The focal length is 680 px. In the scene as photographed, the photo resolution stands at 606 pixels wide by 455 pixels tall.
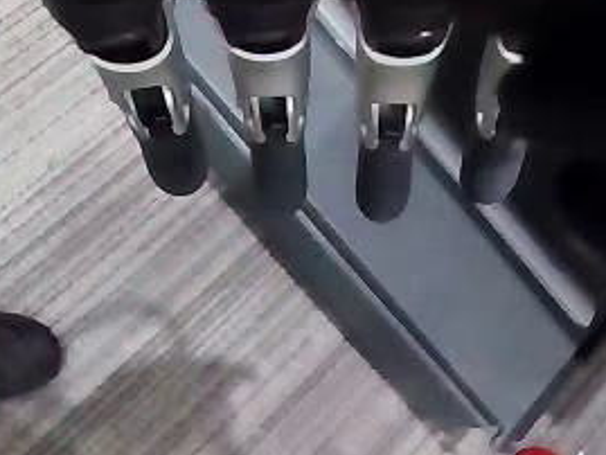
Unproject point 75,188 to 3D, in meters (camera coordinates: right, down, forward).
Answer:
(-0.185, -0.029, 0.599)

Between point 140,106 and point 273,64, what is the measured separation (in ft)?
0.100

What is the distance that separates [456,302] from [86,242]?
30.7 centimetres

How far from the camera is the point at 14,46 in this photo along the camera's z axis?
24.15 inches

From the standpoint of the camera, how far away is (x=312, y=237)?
0.520 meters

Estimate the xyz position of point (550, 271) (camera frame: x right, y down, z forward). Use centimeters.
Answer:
(19.9, 3.4, 54.1)

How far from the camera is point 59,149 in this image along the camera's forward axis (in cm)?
60.3

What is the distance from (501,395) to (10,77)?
1.529 ft

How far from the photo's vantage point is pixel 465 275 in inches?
20.72

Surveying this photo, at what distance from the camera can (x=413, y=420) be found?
2.057 ft

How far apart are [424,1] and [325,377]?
21.13 inches

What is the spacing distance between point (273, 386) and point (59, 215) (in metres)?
0.226

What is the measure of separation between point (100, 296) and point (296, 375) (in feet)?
0.588

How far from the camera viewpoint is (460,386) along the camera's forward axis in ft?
1.650

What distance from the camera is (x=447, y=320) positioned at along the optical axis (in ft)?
1.680

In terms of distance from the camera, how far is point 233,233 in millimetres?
626

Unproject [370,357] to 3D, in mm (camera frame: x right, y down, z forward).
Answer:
(62, 117, 614)

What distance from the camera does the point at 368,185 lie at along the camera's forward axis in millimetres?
195
